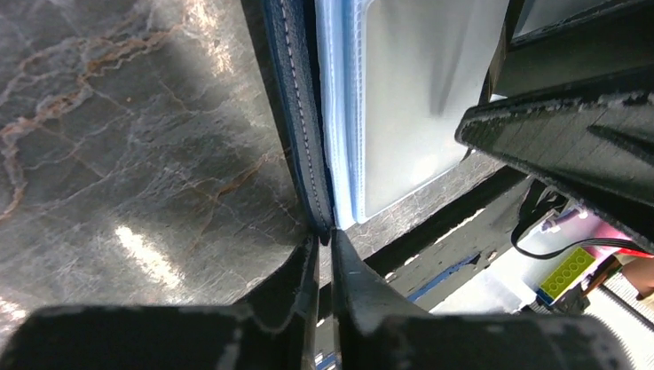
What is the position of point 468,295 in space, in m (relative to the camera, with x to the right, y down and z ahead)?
(0.144, 0.113, 0.386)

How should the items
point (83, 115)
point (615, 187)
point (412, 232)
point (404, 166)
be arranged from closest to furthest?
1. point (83, 115)
2. point (615, 187)
3. point (404, 166)
4. point (412, 232)

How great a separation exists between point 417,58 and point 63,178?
0.302 ft

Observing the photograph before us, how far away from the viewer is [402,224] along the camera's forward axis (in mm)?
192

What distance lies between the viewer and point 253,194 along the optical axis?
0.117 metres

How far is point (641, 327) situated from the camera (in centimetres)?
253.2

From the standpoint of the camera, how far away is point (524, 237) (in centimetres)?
31.9

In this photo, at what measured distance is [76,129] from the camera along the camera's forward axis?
0.251 ft

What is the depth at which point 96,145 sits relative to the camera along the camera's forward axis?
81 mm

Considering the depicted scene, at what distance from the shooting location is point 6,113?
0.068 m

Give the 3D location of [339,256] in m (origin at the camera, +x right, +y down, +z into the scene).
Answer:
(0.004, 0.021, 0.111)

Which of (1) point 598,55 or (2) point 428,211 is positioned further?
(2) point 428,211

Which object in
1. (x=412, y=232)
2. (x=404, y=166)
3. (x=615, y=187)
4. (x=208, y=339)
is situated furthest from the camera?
(x=412, y=232)

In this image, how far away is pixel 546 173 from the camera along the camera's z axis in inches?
4.49

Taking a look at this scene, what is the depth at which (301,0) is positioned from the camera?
0.083m

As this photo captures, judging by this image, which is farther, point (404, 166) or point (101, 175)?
point (404, 166)

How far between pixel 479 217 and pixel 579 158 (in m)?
0.152

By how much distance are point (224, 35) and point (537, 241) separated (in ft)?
1.300

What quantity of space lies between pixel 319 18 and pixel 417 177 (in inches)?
3.48

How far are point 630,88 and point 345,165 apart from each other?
0.243ft

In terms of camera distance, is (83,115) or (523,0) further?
(523,0)

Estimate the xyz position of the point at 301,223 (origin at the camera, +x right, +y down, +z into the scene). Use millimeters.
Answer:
(-9, 14, 141)

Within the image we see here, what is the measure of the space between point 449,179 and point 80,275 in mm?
156
